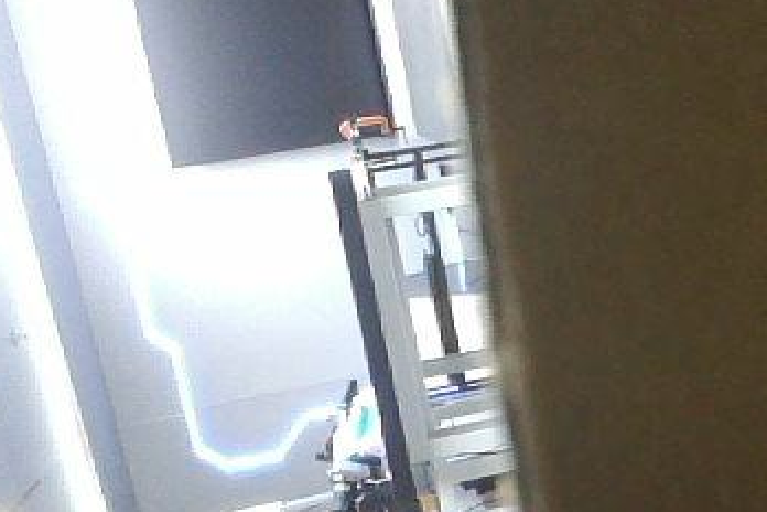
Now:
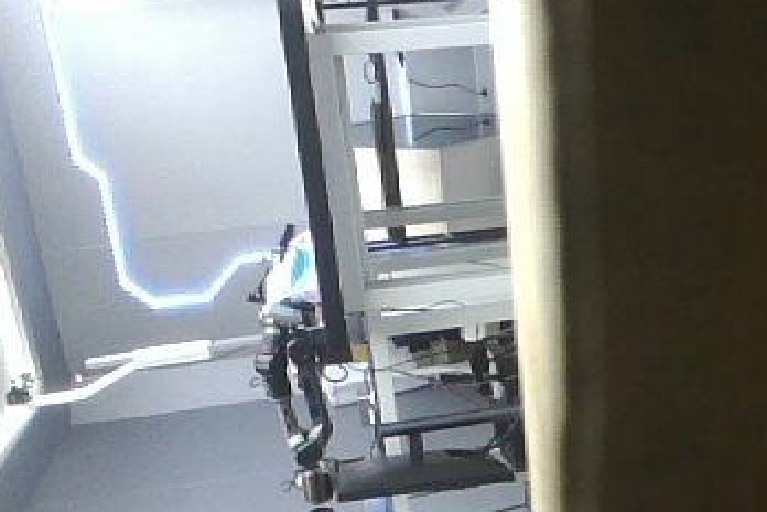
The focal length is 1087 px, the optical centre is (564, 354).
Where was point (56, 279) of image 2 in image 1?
[133, 452]
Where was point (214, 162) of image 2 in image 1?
[278, 325]
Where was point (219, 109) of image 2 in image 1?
[280, 275]
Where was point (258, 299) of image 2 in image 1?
[327, 457]
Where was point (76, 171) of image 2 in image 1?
[147, 346]
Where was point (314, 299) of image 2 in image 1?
[380, 452]
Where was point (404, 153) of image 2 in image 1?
[458, 299]
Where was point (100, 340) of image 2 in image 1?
[177, 511]
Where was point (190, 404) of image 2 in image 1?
out of view
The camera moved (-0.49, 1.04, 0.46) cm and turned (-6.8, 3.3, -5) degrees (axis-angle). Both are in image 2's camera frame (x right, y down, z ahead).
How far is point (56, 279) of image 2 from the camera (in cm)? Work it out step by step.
Same point in image 1: (133, 452)
Lens distortion: small
With the camera's turn undone = (133, 452) rotated by (6.8, -3.3, 5) degrees = (58, 282)
Shift in y = 282 - 279 = 3 px, too small to triangulate
Estimated depth ≈ 451.3 cm
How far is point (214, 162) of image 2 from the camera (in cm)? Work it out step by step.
Same point in image 1: (278, 325)
Lens distortion: small
With the camera's turn undone = (278, 325) rotated by (6.8, -3.3, 5) degrees = (216, 165)
Shift in y = 165 - 162 = 3 px, too small to triangulate
Estimated depth ≈ 439.0 cm
